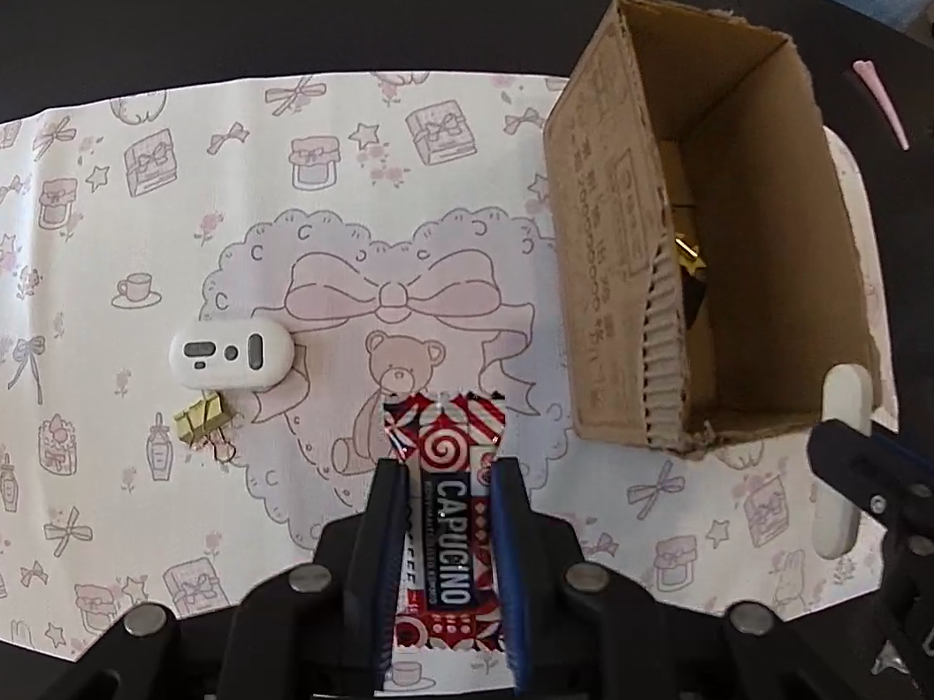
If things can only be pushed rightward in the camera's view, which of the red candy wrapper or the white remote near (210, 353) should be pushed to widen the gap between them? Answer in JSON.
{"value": "the red candy wrapper"}

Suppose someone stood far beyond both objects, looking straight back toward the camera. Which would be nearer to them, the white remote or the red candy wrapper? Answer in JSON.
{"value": "the white remote"}

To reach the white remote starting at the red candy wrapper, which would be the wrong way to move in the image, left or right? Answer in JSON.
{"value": "right"}

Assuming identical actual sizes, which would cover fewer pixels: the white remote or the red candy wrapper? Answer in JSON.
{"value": "the white remote"}

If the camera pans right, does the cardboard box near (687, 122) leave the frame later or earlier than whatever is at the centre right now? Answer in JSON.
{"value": "later"}

